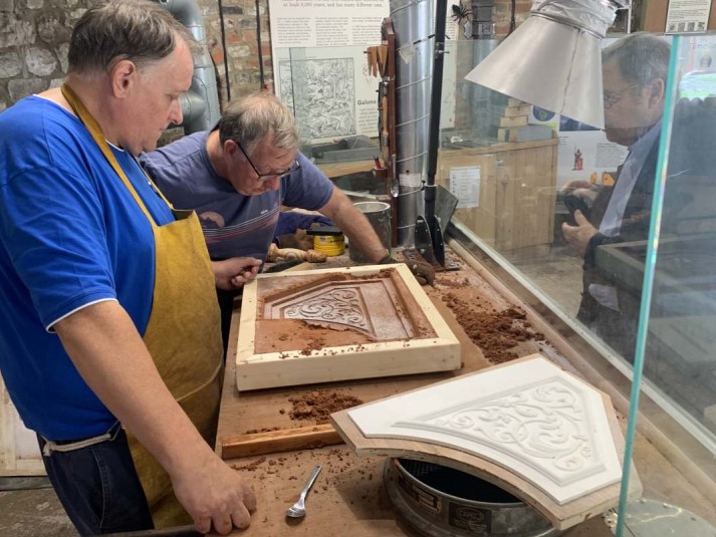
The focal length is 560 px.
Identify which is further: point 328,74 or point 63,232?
point 328,74

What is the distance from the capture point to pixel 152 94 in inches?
43.7

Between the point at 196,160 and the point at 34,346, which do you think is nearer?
the point at 34,346

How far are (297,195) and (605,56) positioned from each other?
115 cm

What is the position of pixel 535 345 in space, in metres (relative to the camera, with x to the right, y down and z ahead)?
(0.47, 0.20, 1.50)

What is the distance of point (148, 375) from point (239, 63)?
3.46 m

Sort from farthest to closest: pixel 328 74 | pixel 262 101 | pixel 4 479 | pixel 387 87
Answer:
pixel 328 74 > pixel 4 479 > pixel 387 87 > pixel 262 101

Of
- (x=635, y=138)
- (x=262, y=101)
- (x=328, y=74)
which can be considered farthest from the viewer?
(x=328, y=74)

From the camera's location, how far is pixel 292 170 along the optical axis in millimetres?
1938

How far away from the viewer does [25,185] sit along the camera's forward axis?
944mm

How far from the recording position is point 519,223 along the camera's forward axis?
2.12 m

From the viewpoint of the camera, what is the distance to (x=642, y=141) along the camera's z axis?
140 centimetres

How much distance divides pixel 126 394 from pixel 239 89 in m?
3.46

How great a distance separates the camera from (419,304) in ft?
5.07

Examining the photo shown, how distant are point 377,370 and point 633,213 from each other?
724 mm

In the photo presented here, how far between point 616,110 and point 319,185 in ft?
3.41

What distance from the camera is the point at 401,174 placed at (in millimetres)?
2262

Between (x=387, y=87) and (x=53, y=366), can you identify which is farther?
(x=387, y=87)

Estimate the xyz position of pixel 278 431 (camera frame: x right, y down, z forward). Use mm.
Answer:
(-162, 332, 1146)

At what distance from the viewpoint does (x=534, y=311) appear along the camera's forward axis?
1.68m

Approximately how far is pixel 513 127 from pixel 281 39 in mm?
2418

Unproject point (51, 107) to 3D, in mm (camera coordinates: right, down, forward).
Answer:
(-585, -307, 1062)

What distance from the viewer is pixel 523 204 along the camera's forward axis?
7.00ft
